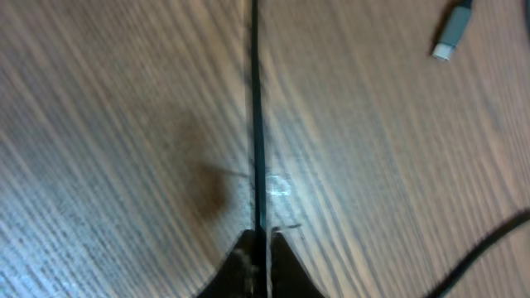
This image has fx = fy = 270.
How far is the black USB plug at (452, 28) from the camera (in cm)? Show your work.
Physical span ≈ 1.2 cm
Edge pixels: (444, 24), (462, 33)
Span in the image = √((462 - 444)² + (33 - 24)²) = 20 px
Depth = focal length × physical span / span in the image = 270 × 1.2 / 20 = 16.2 cm
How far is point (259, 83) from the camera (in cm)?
12.4
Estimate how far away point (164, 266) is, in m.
0.12
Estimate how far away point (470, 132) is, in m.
0.17
